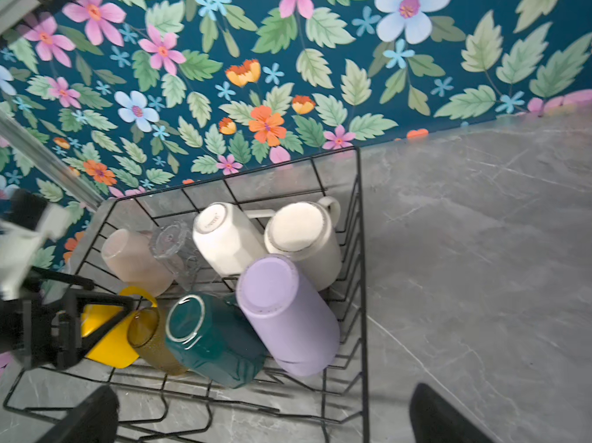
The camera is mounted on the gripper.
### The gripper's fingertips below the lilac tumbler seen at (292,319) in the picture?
yes

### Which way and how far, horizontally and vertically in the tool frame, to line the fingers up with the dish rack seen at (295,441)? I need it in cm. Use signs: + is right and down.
[4.3, 25.0]

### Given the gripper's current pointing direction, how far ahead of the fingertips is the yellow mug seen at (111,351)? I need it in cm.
22.8

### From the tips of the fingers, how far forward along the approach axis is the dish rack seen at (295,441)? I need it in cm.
13.3

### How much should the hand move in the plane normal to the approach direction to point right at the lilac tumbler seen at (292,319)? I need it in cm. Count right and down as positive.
[3.2, 9.3]

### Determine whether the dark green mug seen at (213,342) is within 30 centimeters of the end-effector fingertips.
yes

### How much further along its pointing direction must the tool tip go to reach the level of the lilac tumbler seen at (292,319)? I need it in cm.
14.0

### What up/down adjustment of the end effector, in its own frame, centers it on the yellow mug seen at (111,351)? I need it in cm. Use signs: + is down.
22.8

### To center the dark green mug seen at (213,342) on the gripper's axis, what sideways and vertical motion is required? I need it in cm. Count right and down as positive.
[-4.3, 13.8]

